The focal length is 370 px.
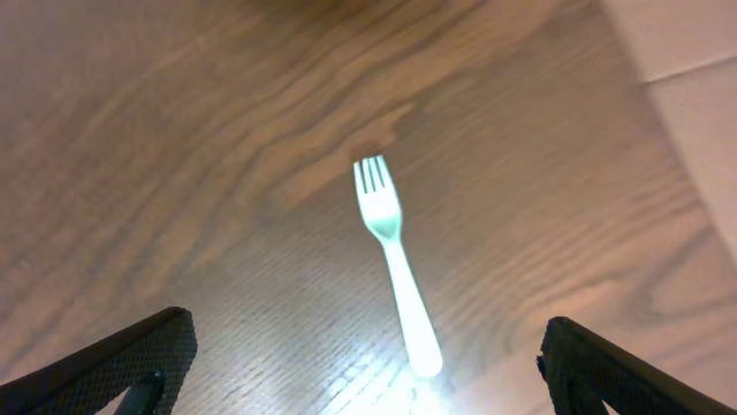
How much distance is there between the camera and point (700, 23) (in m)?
0.266

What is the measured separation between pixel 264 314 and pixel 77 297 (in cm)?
12.2

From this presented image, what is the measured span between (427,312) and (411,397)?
0.064 m

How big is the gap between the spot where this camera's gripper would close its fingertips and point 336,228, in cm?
16.3

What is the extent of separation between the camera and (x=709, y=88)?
0.890 ft

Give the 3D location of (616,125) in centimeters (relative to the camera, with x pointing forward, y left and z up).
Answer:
(26.8, -18.2, 5.8)

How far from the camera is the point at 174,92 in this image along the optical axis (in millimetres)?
239

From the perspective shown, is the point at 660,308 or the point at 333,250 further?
the point at 660,308

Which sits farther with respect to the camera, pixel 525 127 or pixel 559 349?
pixel 525 127

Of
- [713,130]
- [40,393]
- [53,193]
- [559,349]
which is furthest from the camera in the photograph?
[713,130]

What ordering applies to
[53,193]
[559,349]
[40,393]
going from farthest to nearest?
[53,193] → [559,349] → [40,393]

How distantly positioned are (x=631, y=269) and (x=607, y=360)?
0.850ft

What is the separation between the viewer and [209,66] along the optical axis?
0.239 m

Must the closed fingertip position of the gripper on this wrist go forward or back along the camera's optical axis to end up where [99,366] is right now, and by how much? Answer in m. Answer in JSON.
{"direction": "back", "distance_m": 0.027}

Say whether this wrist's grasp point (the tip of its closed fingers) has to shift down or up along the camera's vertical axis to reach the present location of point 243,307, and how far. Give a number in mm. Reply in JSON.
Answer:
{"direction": "down", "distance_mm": 34}

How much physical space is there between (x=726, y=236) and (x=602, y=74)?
160 mm

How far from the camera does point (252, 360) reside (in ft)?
0.849

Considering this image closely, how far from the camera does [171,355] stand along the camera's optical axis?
0.288 ft

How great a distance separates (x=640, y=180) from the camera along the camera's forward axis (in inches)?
10.75

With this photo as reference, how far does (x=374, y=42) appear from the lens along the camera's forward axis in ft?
0.811

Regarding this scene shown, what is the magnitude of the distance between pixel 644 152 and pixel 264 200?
27.5 centimetres

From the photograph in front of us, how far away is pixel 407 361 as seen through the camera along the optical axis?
26.9 centimetres

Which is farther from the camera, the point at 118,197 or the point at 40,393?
the point at 118,197

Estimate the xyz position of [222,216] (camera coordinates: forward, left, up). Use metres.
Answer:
(0.248, 0.095, -0.007)

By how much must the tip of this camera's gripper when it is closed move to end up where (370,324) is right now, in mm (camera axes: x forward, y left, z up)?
(169, -4, -49)

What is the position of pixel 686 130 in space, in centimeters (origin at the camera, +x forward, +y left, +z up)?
(27.3, -23.7, 5.5)
